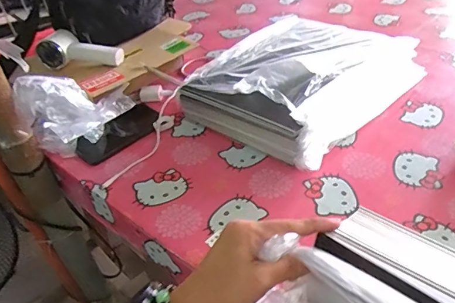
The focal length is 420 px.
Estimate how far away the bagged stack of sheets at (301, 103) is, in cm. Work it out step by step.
Edge pixels: (179, 92), (424, 70)
Actual size ≈ 47.2 cm
Apparent size = √((424 - 179)² + (92 - 70)²) = 246 px
Depth = focal length × actual size / apparent size = 420 × 47.2 / 246 = 80.6 cm
